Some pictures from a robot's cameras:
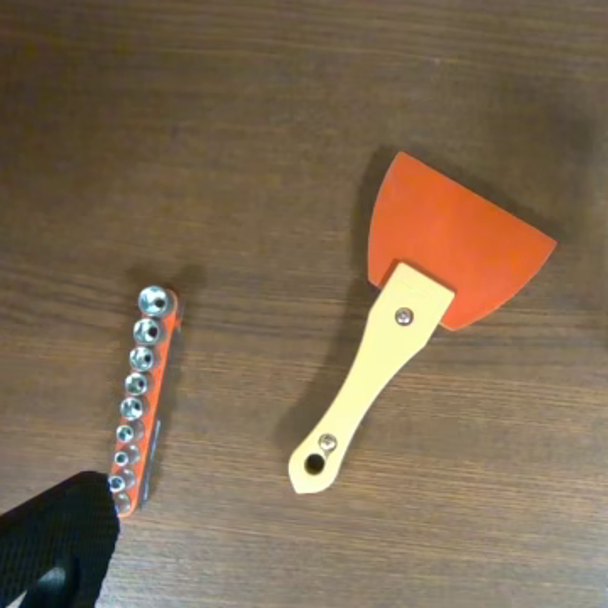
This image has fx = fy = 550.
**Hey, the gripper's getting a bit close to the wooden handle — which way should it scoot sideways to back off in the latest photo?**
Left.

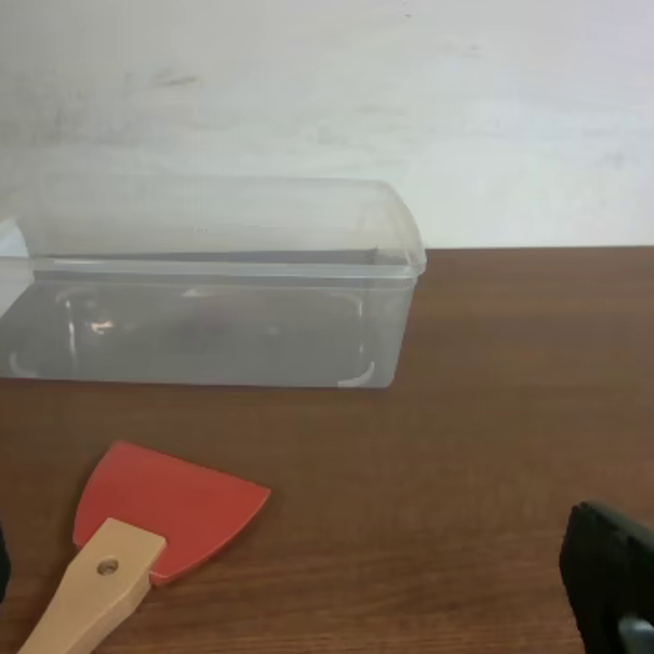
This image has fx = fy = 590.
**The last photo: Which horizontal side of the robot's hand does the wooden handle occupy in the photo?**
Left.

